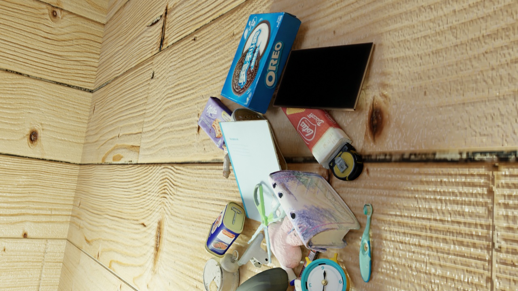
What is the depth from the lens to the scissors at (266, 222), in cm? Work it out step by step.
Opposite edges: (260, 182), (270, 263)
Physical size across the view ≈ 17.2 cm
Size in pixels = √((270 − 260)² + (263 − 182)²) = 82 px
Focal length ≈ 370 px
Distance = focal length × physical size / size in pixels = 370 × 17.2 / 82 = 77.6 cm
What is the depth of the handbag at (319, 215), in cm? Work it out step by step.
Opposite edges: (291, 170), (338, 248)
Physical size across the view ≈ 17.2 cm
Size in pixels = √((338 − 291)² + (248 − 170)²) = 91 px
Distance = focal length × physical size / size in pixels = 370 × 17.2 / 91 = 69.9 cm
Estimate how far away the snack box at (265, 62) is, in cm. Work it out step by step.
Opposite edges: (279, 12), (244, 107)
Physical size across the view ≈ 25.9 cm
Size in pixels = √((279 − 244)² + (107 − 12)²) = 101 px
Distance = focal length × physical size / size in pixels = 370 × 25.9 / 101 = 94.9 cm
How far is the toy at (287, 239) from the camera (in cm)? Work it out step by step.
Opposite edges: (271, 223), (296, 266)
Physical size across the view ≈ 10.4 cm
Size in pixels = √((296 − 271)² + (266 − 223)²) = 50 px
Distance = focal length × physical size / size in pixels = 370 × 10.4 / 50 = 77.0 cm
